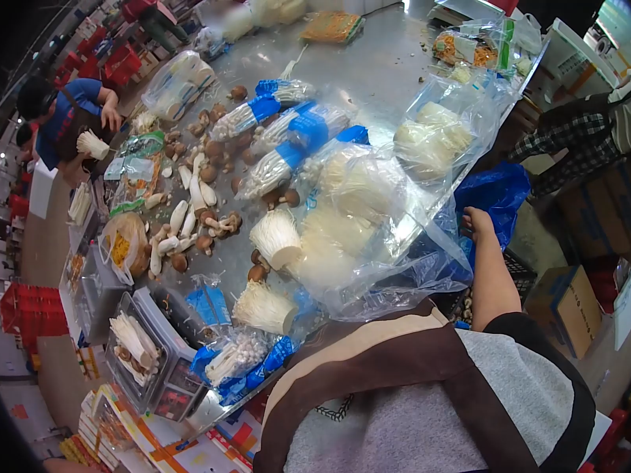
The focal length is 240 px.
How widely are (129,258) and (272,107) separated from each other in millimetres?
597

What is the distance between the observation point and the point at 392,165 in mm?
374

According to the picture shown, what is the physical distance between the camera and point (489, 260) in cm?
36.8

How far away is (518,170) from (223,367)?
94.6cm

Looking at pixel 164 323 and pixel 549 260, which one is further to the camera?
pixel 549 260

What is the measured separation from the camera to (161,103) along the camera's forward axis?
653mm

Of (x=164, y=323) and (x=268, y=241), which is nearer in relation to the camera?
(x=268, y=241)

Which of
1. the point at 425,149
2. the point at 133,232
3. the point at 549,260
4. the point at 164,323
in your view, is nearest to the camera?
the point at 425,149

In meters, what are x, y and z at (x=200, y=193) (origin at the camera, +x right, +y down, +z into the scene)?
(-0.316, -0.117, 0.604)

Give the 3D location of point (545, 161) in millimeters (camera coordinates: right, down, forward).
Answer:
(1666, -552, 1092)

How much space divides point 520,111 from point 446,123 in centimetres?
147.5

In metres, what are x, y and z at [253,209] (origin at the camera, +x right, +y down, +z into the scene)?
(-0.159, -0.068, 0.600)

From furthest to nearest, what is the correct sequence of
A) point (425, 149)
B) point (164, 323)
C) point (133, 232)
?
point (133, 232) → point (164, 323) → point (425, 149)

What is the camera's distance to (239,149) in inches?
24.16

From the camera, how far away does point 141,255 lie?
61.7 cm

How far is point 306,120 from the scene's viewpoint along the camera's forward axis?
0.48 meters

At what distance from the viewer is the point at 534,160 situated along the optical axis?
1.13 m

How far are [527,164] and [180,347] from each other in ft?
7.02

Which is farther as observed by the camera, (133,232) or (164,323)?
(133,232)

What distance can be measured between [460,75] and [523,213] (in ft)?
4.08

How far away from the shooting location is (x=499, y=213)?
21.95 inches

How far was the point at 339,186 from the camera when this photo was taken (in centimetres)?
39.4

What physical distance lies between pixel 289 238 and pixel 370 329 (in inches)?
11.27
